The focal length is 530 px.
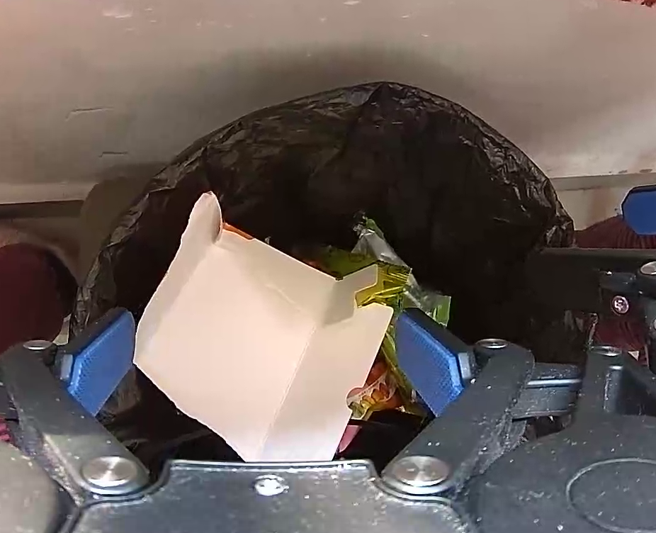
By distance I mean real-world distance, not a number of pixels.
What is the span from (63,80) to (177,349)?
0.180m

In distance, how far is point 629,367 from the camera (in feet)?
0.292

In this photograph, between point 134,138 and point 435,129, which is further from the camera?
point 134,138

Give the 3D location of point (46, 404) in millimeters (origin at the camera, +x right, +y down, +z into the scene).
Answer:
(-44, 24, 75)

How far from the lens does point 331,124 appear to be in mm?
264

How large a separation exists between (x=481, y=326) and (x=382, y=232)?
0.102 meters

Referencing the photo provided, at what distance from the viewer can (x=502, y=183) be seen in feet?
0.958

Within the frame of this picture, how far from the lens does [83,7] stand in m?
0.210

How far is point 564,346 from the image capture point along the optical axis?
11.43 inches

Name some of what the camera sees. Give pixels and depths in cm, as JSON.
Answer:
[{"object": "bin bag", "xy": [414, 154], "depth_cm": 29.7}]

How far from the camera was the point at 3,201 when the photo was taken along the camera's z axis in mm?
489

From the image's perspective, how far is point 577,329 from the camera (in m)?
0.280

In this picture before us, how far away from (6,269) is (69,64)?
152 millimetres

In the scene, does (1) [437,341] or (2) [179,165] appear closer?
(1) [437,341]

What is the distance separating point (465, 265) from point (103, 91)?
271 mm

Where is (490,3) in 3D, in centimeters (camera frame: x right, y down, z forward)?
(8.8, -13.2, 24.1)

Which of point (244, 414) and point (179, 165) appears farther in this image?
point (244, 414)

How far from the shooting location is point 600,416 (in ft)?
0.241
